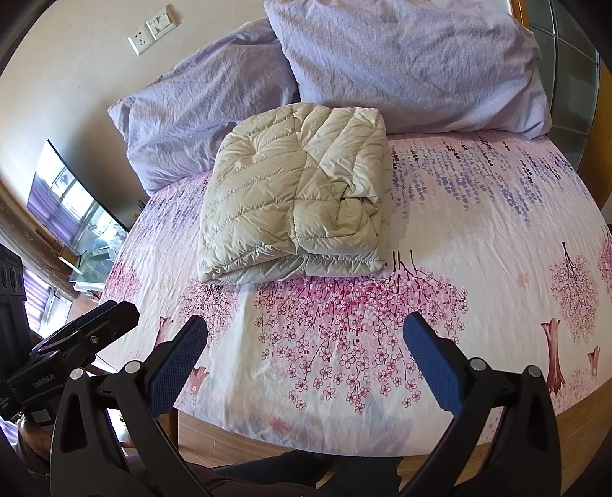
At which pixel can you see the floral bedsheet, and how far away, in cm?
<477, 249>, 25 centimeters

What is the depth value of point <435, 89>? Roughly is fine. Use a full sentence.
The depth of point <435, 89> is 31 centimeters.

